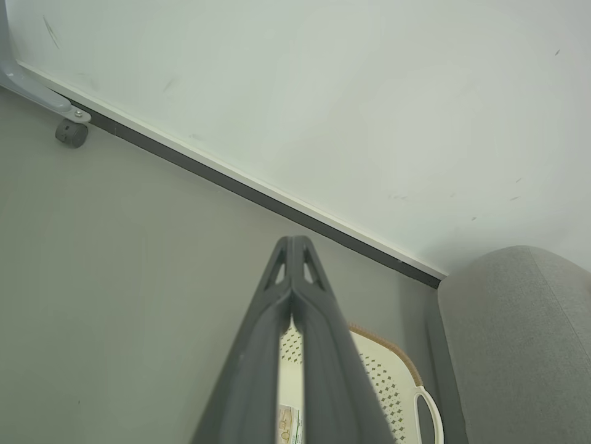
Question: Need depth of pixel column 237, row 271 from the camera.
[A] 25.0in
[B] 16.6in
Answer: [A] 25.0in

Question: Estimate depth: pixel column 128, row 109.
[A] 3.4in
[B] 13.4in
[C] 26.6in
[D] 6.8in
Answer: [C] 26.6in

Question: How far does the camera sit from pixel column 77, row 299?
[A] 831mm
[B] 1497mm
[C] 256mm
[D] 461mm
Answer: [D] 461mm

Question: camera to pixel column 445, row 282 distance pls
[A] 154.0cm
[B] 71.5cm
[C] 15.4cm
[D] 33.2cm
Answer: [B] 71.5cm

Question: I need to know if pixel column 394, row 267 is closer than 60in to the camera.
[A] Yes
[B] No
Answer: [A] Yes

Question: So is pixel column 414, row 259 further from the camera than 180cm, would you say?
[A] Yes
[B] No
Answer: [B] No

